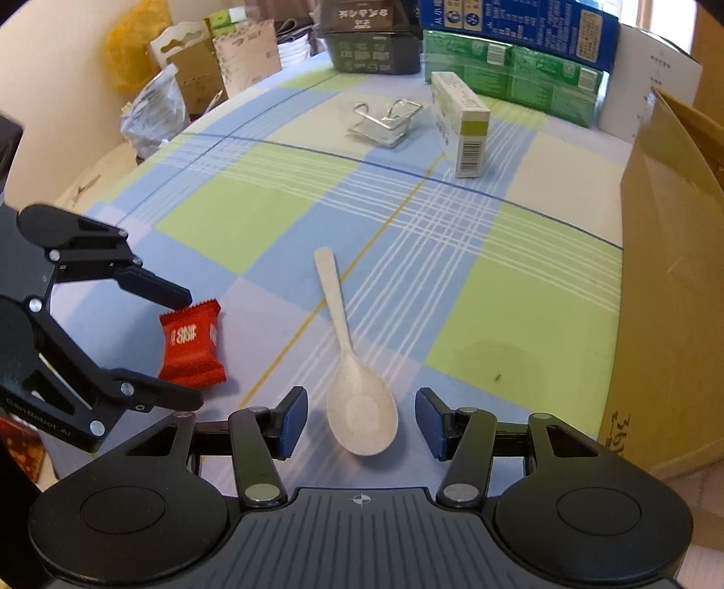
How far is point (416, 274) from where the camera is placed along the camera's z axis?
0.737 feet

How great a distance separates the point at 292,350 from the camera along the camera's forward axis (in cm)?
20.2

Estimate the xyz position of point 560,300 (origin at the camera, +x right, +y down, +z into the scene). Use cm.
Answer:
(13.2, -1.0, 20.4)

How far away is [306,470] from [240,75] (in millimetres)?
1201

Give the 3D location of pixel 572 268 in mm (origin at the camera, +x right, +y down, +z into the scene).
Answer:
(152, -35, 217)

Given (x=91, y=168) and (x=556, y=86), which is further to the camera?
(x=91, y=168)

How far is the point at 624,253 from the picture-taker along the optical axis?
219 millimetres

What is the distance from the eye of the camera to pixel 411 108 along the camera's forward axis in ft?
1.058

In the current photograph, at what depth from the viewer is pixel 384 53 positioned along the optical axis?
41.5 cm

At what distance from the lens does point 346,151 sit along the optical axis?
320mm

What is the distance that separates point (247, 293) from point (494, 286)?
0.169 meters

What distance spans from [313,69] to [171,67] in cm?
65.0

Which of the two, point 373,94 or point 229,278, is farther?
point 373,94

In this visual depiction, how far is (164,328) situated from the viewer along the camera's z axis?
7.87 inches

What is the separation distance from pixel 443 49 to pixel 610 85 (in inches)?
9.47

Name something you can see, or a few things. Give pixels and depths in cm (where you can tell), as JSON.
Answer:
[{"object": "cardboard box", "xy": [670, 281]}, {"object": "white spoon", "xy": [358, 399], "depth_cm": 15.1}, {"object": "white medicine box", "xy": [459, 123], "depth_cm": 24.0}]

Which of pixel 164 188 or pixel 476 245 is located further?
pixel 164 188

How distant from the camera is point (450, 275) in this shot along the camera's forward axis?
222mm
